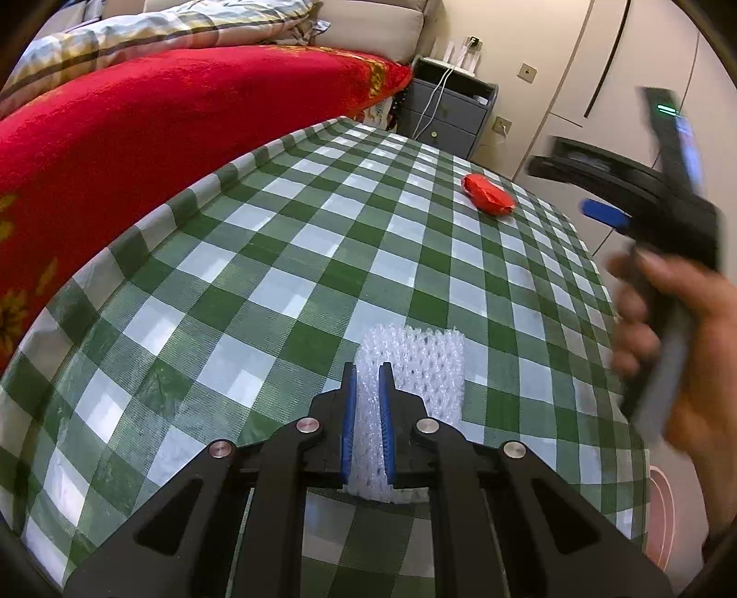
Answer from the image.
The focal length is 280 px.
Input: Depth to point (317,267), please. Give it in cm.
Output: 18.7 cm
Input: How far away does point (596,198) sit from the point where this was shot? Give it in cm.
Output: 57.8 cm
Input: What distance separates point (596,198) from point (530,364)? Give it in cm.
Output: 75.0 cm
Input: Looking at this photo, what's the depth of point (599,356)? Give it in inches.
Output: 8.2 in
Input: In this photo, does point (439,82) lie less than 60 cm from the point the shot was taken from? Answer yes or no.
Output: no
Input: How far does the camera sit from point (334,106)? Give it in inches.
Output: 15.9 in
